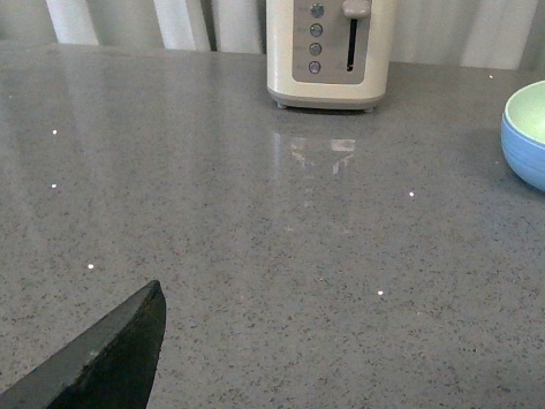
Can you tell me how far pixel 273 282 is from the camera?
31.7 cm

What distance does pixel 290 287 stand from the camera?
1.028 feet

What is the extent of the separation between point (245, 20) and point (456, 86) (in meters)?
0.36

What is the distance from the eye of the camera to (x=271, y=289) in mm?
312

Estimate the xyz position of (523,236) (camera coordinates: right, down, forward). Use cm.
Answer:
(20.4, 2.6, 35.7)

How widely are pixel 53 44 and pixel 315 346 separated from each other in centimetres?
82.1

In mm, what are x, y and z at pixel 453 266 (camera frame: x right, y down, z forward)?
(133, 46, 328)

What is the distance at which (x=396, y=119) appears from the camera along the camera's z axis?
561 millimetres

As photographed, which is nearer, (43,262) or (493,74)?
(43,262)

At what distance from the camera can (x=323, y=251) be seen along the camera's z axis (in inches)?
13.60

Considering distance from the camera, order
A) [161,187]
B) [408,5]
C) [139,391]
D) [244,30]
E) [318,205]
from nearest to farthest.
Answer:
[139,391]
[318,205]
[161,187]
[408,5]
[244,30]

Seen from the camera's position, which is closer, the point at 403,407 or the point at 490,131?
the point at 403,407

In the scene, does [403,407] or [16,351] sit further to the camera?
[16,351]

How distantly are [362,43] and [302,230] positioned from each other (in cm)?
25.5

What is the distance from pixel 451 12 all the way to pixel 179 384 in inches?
28.46

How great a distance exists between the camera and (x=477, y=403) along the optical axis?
23.6cm

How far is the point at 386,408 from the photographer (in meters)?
0.24

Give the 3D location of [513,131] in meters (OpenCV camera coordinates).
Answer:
(0.211, -0.064, 0.385)

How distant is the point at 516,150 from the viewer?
1.279 ft

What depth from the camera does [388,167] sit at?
0.46 meters

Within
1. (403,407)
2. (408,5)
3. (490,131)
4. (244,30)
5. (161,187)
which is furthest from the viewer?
(244,30)

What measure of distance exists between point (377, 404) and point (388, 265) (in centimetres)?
11.5

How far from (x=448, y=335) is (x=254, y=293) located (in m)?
0.13
